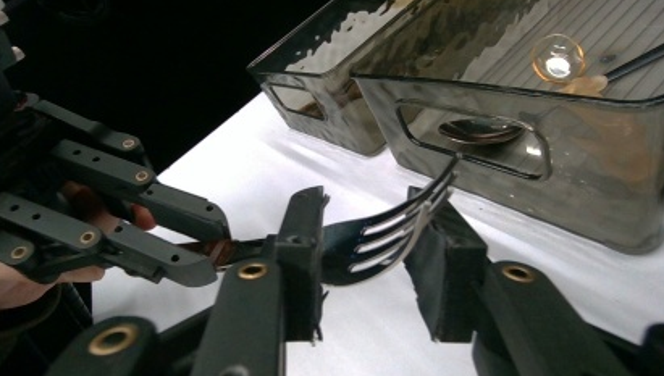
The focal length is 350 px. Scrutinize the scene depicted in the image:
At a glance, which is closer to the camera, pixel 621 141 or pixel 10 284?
pixel 621 141

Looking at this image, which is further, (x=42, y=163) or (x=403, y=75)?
(x=403, y=75)

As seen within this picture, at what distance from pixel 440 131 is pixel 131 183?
0.162m

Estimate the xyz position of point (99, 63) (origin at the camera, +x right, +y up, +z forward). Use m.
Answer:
(-0.581, 0.311, 0.866)

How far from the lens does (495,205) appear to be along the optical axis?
0.617 ft

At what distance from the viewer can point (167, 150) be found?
1.006 metres

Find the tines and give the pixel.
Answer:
(391, 229)

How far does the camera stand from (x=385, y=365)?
6.26 inches

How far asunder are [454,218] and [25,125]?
0.191 meters

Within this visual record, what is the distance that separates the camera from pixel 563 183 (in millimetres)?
141

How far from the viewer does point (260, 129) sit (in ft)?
1.391

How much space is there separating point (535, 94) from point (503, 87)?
1.3 cm

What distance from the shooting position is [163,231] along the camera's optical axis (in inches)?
13.00

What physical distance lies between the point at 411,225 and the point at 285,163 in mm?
256

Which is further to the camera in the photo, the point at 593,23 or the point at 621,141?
the point at 593,23

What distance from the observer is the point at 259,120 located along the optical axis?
0.448 m

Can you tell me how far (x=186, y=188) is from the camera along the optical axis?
1.360 ft

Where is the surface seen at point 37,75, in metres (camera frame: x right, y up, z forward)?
(-0.685, 0.263, 0.806)
